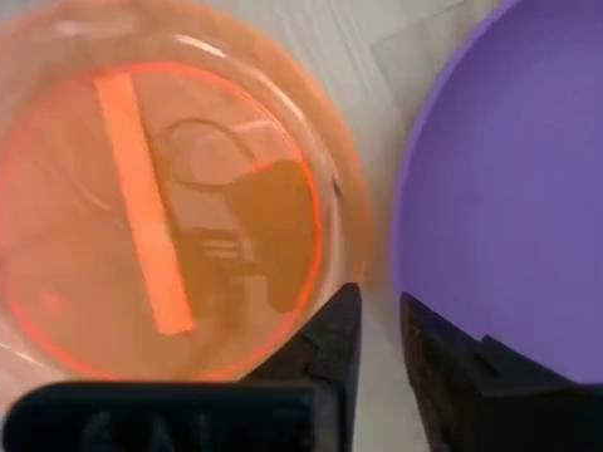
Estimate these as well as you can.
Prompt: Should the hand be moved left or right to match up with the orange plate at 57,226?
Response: Left, no doubt.

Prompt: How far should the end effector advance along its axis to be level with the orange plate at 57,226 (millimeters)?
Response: About 48 millimetres, forward only.

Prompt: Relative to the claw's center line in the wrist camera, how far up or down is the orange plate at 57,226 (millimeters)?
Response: Estimate: 2 millimetres up.

